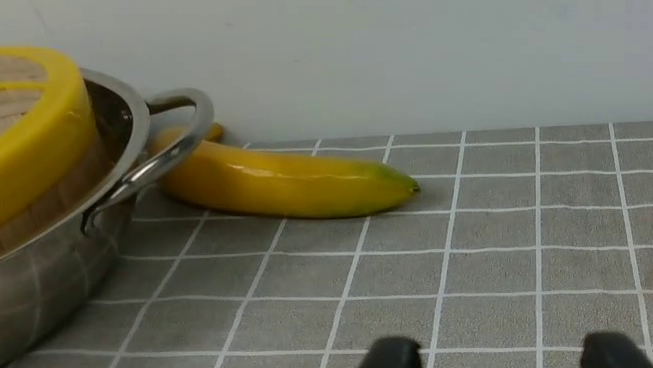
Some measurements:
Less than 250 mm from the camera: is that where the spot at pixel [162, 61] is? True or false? False.
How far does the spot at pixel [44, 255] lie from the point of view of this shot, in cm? 41.4 cm.
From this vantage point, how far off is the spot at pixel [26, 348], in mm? 445 mm.
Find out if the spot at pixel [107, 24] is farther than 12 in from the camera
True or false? True.
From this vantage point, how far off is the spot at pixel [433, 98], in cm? 59.8 cm.
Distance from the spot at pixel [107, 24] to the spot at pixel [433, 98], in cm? 21.4 cm.
